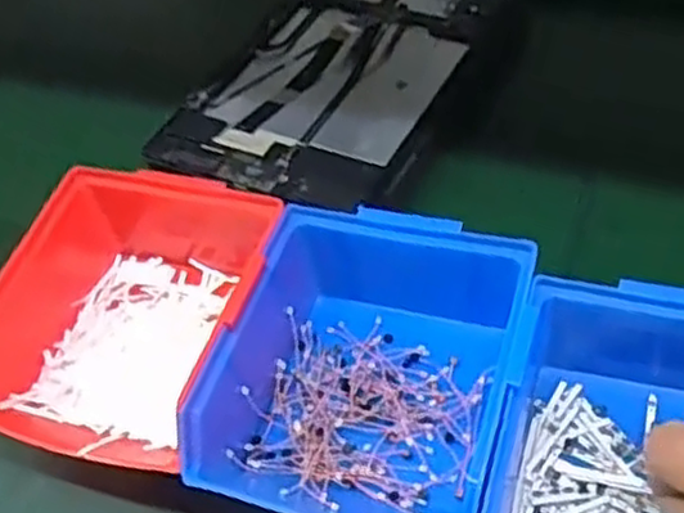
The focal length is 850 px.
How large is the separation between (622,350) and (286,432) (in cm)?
16.1

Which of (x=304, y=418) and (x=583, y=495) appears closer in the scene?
(x=583, y=495)

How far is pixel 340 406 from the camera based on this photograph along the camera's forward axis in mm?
395

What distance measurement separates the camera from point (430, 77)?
53.4cm

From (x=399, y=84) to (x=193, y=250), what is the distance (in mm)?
170

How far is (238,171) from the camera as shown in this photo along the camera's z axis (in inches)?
19.43

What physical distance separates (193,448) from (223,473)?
0.084 feet

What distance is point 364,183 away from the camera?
46.9 centimetres

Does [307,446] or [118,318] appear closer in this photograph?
[307,446]

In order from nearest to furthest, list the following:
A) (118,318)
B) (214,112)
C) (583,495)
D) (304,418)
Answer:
(583,495), (304,418), (118,318), (214,112)

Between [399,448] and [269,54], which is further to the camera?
[269,54]

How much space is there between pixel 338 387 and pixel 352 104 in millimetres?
201

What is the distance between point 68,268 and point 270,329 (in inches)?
4.47

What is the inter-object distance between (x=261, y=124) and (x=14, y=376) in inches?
8.13

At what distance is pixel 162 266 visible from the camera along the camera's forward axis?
0.470 meters

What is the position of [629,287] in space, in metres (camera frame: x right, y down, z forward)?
(0.119, 0.013, 0.350)

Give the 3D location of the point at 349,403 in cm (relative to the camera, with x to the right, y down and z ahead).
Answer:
(0.3, 6.8, 39.6)

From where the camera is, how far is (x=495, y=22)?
576 mm

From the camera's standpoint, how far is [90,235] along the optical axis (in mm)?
447

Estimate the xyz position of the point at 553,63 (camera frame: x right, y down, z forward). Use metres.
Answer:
(0.293, -0.267, 1.178)

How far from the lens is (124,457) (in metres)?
0.377

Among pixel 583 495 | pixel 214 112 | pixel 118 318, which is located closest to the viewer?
pixel 583 495

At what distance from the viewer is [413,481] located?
1.217ft
